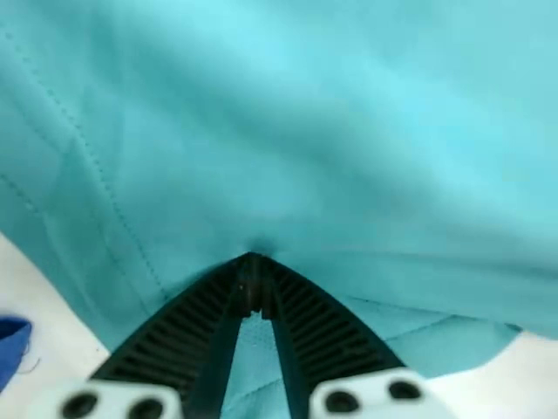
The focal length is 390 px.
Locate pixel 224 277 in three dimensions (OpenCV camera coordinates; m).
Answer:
(-0.015, 0.018, 0.108)

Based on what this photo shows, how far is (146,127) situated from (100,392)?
65mm

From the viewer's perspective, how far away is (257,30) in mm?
98

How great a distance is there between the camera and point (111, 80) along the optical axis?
0.102 meters

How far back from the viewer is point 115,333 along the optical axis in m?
0.125

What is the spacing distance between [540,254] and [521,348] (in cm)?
3.8

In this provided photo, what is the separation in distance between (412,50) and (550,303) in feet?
0.300

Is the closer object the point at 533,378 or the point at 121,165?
the point at 121,165

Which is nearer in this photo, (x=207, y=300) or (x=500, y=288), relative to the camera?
(x=207, y=300)

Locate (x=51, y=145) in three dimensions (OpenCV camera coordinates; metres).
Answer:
(-0.060, -0.017, 0.105)

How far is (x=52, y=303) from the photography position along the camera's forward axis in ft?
0.392

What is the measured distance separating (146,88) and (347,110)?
0.173ft

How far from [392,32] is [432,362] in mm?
106

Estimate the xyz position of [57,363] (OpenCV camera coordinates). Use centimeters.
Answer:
(-7.2, 5.0, 12.9)

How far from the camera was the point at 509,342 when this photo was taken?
130 mm

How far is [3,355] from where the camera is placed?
0.115 m

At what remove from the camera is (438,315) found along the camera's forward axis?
0.128 meters

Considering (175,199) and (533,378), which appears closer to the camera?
(175,199)

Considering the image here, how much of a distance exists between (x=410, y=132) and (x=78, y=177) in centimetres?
9.1

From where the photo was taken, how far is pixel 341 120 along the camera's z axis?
104 mm

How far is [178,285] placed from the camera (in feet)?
0.396
